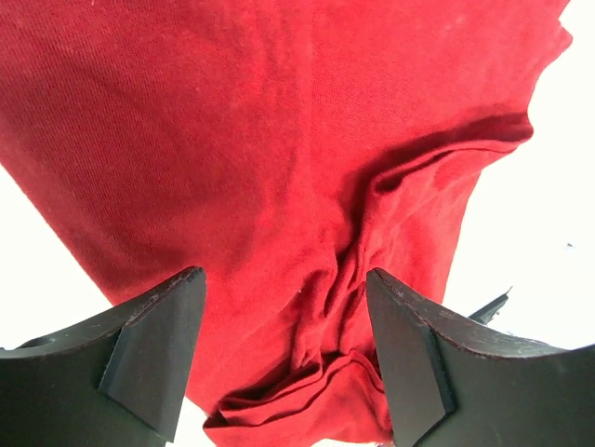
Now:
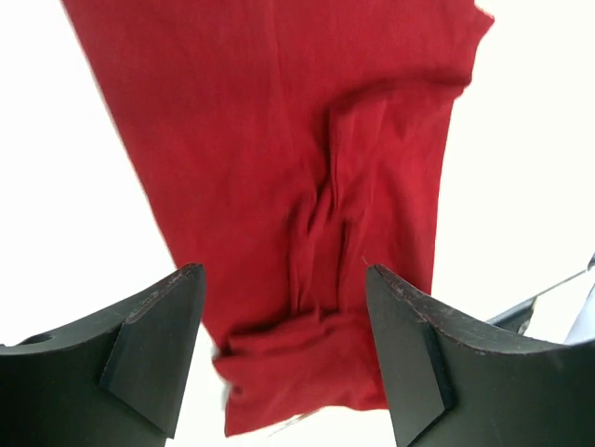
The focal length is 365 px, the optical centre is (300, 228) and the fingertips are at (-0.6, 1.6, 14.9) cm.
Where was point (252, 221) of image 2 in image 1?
[257, 305]
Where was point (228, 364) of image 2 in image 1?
[218, 430]
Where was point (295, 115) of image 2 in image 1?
[322, 187]
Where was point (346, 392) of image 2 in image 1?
[344, 427]
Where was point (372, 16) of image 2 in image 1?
[439, 53]
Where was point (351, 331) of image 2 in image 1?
[351, 367]
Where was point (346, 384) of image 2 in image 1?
[345, 421]
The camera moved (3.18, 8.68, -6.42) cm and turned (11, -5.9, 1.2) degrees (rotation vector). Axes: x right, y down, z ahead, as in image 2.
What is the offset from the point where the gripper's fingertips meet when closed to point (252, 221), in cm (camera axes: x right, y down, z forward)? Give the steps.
Same point in image 1: (257, 305)
Lens distortion: small
With the camera's turn undone = (257, 305) rotated by (-11, 5.9, -1.2) degrees = (296, 382)
Disparity in y = 382 - 221 = 161 px
Pixels from centre = 382 - 228 = 154 px
Depth = (focal length × move down - pixels from centre × move ahead) / disparity = (365 × 8.68 - 154 × (-6.42)) / 161 = (3168.2 - (-988.68)) / 161 = 4156.88 / 161 = 25.8 cm
Right of the camera = (x - centre x) × depth / focal length = (252 - 300) × 25.8 / 365 = -3.4 cm
Down from the camera = (y - centre y) × depth / focal length = (221 - 228) × 25.8 / 365 = -0.5 cm
Offset = (right, down, depth) - fingertips = (-3.4, -0.5, 25.8) - (-0.6, 1.6, 14.9) = (-2.8, -2.1, 10.9) cm
Between the fingers? no
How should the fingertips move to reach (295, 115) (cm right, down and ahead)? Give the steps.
Same point in image 1: (322, 187)
Lens distortion: small
With the camera's turn undone = (322, 187) rotated by (-11, 5.9, -1.2) degrees = (360, 256)
Disparity in y = 256 - 115 = 141 px
Pixels from centre = 256 - 228 = 28 px
Depth = (focal length × move down - pixels from centre × move ahead) / disparity = (365 × 8.68 - 28 × (-6.42)) / 141 = (3168.2 - (-179.76)) / 141 = 3347.96 / 141 = 23.7 cm
Right of the camera = (x - centre x) × depth / focal length = (295 - 300) × 23.7 / 365 = -0.3 cm
Down from the camera = (y - centre y) × depth / focal length = (115 - 228) × 23.7 / 365 = -7.3 cm
Offset = (right, down, depth) - fingertips = (-0.3, -7.3, 23.7) - (-0.6, 1.6, 14.9) = (0.3, -8.9, 8.8) cm
Between the fingers? no
